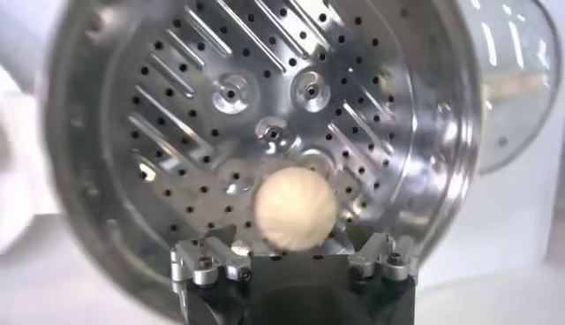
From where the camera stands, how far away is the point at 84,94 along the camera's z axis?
19.6 cm

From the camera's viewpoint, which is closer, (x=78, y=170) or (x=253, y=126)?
(x=78, y=170)

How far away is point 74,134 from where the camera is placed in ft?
0.621

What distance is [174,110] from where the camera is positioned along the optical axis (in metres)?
0.247

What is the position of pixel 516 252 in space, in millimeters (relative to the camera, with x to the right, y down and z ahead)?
(455, 166, 565)

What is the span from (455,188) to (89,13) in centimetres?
28.6

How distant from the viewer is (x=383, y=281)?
142 millimetres

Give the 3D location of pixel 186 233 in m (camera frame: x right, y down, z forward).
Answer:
(-0.093, 0.062, 0.275)

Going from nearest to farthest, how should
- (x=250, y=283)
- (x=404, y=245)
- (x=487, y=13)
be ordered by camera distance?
1. (x=250, y=283)
2. (x=404, y=245)
3. (x=487, y=13)

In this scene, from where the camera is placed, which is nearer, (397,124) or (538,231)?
(397,124)

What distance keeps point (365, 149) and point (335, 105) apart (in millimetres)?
56

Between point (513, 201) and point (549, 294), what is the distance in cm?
25.8

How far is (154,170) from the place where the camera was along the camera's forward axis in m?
0.256

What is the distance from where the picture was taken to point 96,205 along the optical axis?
21.1cm

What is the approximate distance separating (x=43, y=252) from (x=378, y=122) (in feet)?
1.504

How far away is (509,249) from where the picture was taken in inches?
22.05

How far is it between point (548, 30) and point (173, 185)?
606mm

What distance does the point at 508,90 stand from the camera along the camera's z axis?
1.283ft

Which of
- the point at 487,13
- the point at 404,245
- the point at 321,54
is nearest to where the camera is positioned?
the point at 404,245

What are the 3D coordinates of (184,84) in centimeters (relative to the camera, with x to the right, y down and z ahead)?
(-8.4, -7.0, 24.3)

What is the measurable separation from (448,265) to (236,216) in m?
0.454

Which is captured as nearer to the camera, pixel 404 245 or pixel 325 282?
pixel 325 282

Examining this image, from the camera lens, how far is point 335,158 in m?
0.288
